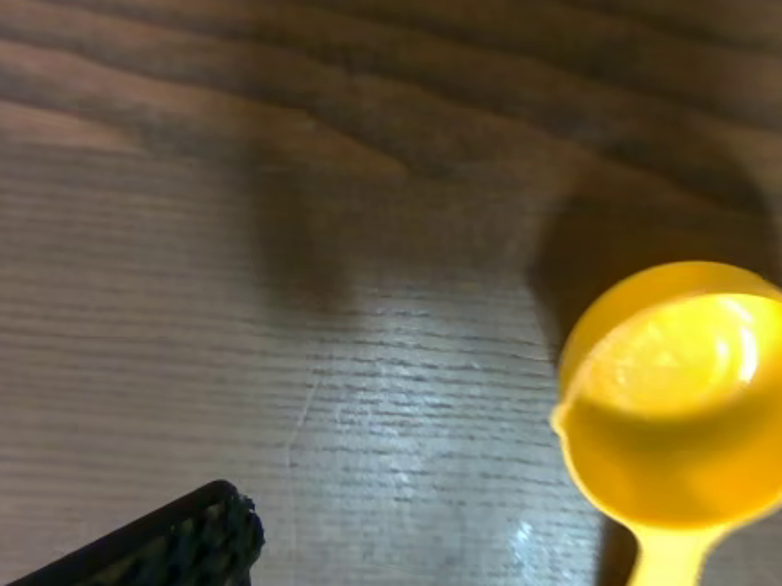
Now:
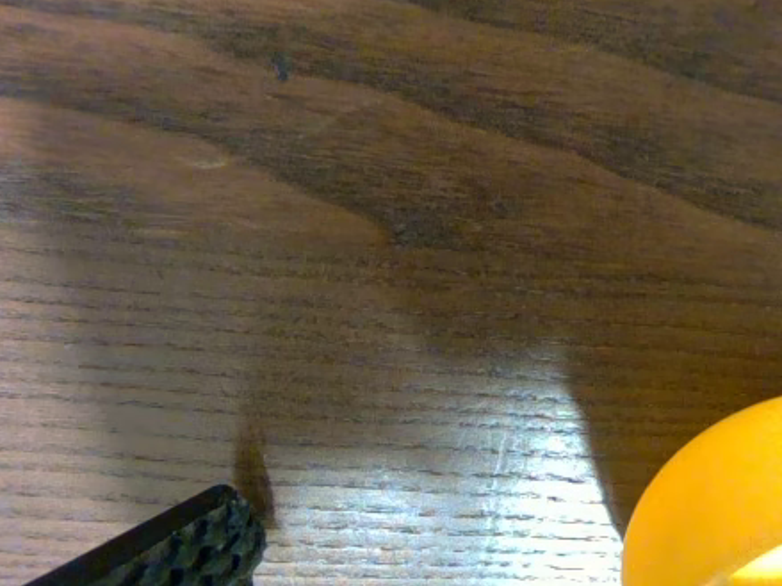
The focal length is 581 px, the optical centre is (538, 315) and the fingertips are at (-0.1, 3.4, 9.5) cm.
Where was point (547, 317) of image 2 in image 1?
[509, 228]
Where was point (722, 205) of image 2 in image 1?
[618, 156]
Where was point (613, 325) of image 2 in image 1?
[552, 233]
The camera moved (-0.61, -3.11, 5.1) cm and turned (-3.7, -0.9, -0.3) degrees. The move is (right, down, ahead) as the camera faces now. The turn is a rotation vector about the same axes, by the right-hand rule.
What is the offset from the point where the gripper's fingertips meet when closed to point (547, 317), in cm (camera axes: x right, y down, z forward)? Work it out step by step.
Match in image 1: (509, 228)
Lens distortion: small
Without the rotation = (509, 228) rotated by (3.7, 0.9, 0.3) degrees = (518, 189)
Disparity in y = 189 - 317 = -128 px
Pixels from centre = 189 - 315 = -126 px
Depth = (focal length * move down - pixels from centre * move ahead) / disparity = (581 * (-3.11) - (-126) * 5.1) / (-128) = (-1806.91 - (-642.6)) / (-128) = -1164.31 / (-128) = 9.1 cm
Right of the camera = (x - centre x) * depth / focal length = (547 - 538) * 9.1 / 581 = 0.1 cm
Down from the camera = (y - centre y) * depth / focal length = (317 - 315) * 9.1 / 581 = 0.0 cm
From the fingertips = (right, down, depth) - fingertips = (0.1, 0.0, 9.1) - (-0.1, 3.4, 9.5) = (0.2, -3.4, -0.4) cm
Is that point where the fingertips would close? no
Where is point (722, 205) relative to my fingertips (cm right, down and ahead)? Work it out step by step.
Match in image 1: (618, 156)
Lens distortion: small
Without the rotation = (618, 156) rotated by (3.7, 0.9, 0.3) degrees = (630, 115)
Disparity in x = 630 - 722 = -92 px
Pixels from centre = 630 - 538 = 92 px
Depth = (focal length * move right - pixels from centre * move ahead) / disparity = (581 * (-0.61) - 92 * 5.1) / (-92) = (-354.41 - 469.2) / (-92) = -823.61 / (-92) = 9.0 cm
Right of the camera = (x - centre x) * depth / focal length = (722 - 538) * 9.0 / 581 = 2.9 cm
Down from the camera = (y - centre y) * depth / focal length = (205 - 315) * 9.0 / 581 = -1.7 cm
From the fingertips = (right, down, depth) - fingertips = (2.9, -1.7, 9.0) - (-0.1, 3.4, 9.5) = (3.0, -5.1, -0.5) cm
Is that point where the fingertips would close? no
